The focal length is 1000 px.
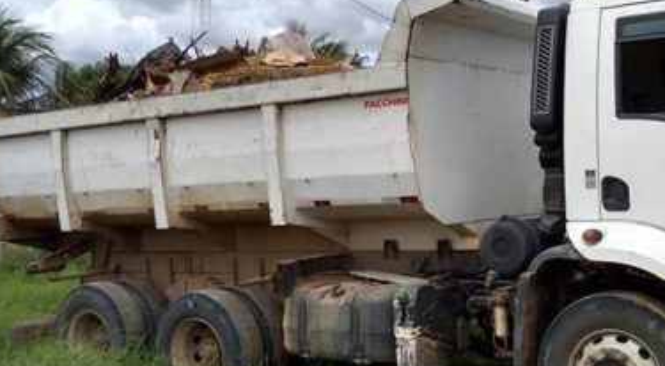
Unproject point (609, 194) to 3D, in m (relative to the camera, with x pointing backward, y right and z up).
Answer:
(-5.26, 1.48, -0.06)

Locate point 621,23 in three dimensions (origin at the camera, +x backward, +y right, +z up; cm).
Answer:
(-528, 155, 85)

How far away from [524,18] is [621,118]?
157cm

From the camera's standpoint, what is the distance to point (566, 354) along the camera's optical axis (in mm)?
5324

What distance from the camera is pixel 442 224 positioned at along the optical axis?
20.5 feet

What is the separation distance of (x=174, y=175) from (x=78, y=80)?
10.6m

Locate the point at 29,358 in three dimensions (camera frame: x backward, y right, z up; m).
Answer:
(-6.85, -2.02, -1.16)

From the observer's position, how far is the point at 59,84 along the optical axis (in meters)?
17.9

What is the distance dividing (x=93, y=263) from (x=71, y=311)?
0.85 metres

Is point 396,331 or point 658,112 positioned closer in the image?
point 658,112

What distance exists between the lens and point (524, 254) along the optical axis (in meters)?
5.64

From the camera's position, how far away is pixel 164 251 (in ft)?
27.2

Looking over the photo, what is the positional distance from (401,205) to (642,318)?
1.70 m

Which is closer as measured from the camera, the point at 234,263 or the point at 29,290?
the point at 234,263

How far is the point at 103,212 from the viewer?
26.4 feet

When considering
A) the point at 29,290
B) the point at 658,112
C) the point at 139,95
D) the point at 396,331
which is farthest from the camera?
the point at 29,290

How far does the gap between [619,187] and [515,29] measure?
1834mm

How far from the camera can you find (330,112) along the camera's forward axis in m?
6.39

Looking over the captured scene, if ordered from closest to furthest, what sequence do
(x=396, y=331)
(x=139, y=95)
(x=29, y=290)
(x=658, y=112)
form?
(x=658, y=112), (x=396, y=331), (x=139, y=95), (x=29, y=290)

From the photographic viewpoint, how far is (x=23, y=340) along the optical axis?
8.39 m

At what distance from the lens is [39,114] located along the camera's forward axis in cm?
831

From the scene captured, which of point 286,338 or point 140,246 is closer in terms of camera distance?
point 286,338

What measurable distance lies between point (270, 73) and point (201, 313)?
5.67ft
